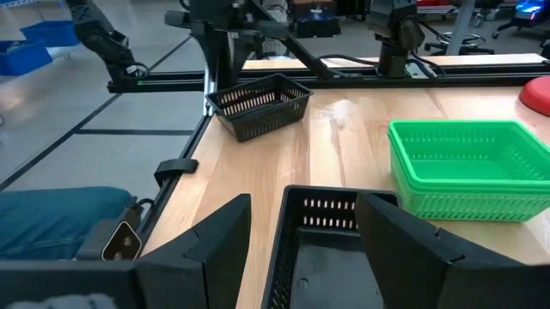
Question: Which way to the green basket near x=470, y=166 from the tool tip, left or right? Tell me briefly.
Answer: My answer: right.

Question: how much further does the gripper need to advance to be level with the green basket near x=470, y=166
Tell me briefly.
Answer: 24 centimeters ahead.

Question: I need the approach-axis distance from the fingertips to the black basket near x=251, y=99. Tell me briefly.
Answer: Approximately 43 centimeters.

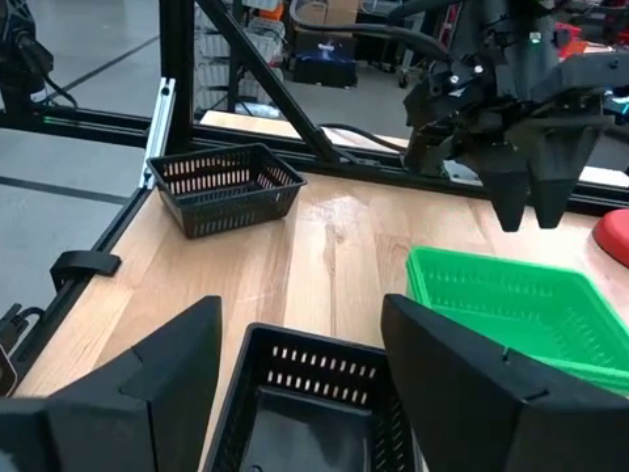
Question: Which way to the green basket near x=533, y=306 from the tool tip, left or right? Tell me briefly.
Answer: My answer: right.

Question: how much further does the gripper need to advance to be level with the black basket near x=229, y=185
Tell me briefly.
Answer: 44 centimeters ahead.

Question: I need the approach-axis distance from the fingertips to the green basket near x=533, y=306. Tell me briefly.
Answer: Approximately 24 centimeters.

